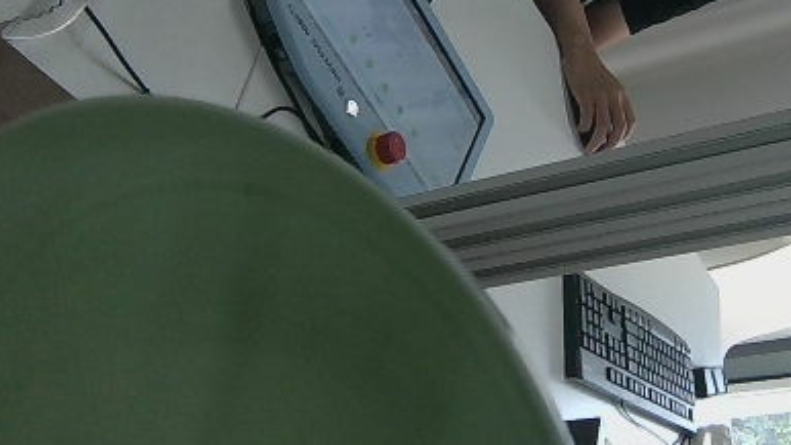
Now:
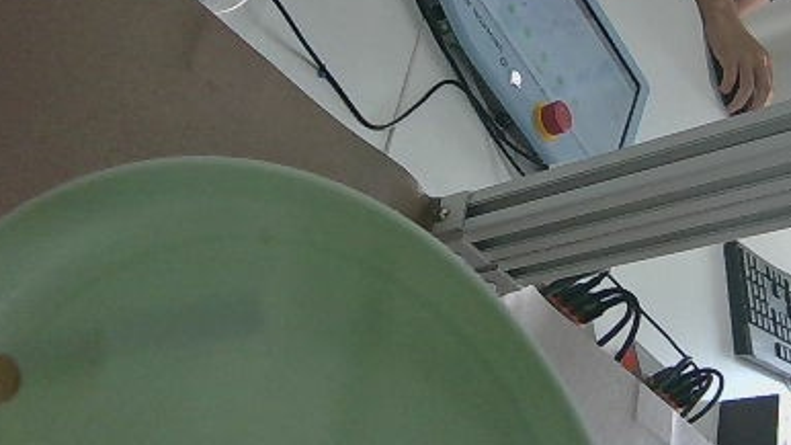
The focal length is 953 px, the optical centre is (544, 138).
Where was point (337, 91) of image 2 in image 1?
hidden
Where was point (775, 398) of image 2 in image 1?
[596, 421]
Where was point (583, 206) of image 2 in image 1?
hidden
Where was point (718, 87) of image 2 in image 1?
[574, 119]
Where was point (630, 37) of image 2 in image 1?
[480, 69]
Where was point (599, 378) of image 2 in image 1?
hidden
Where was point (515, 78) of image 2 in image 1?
[351, 108]
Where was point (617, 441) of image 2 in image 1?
out of view
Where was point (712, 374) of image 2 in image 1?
hidden
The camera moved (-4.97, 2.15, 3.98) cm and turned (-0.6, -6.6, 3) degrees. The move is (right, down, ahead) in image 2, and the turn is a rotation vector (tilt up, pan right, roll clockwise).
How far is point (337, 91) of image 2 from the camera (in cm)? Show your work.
Same point in image 1: hidden, so can't triangulate
Estimated depth ≈ 66.9 cm
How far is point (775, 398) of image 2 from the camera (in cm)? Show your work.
Same point in image 1: (596, 421)
Lens distortion: small
Without the rotation = (596, 421) rotated by (0.6, 6.6, -3) degrees = (722, 408)
Disparity in x = 722 - 775 = -53 px
Pixels from centre = 722 - 544 = 178 px
Depth = (focal length * move right - pixels from centre * move ahead) / disparity = (953 * (-4.97) - 178 * 3.98) / (-53) = (-4736.41 - 708.44) / (-53) = -5444.85 / (-53) = 102.7 cm
